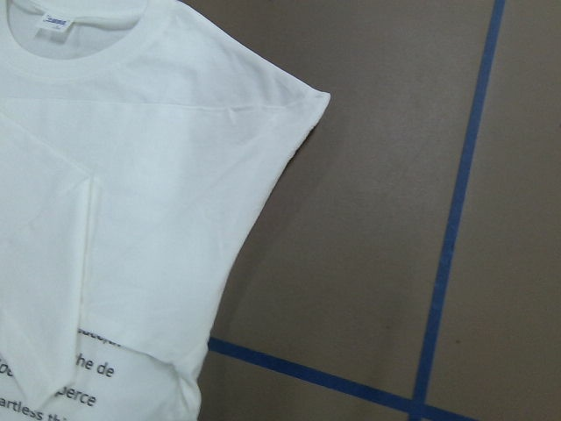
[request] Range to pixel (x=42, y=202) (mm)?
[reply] 349mm
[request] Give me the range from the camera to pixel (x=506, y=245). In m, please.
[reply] 0.335m
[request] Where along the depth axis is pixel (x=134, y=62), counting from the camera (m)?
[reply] 0.384m
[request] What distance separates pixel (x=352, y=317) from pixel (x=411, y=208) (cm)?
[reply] 10.5cm
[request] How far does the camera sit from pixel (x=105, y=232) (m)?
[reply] 0.342m
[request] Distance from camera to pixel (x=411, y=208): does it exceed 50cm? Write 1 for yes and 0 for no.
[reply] 0
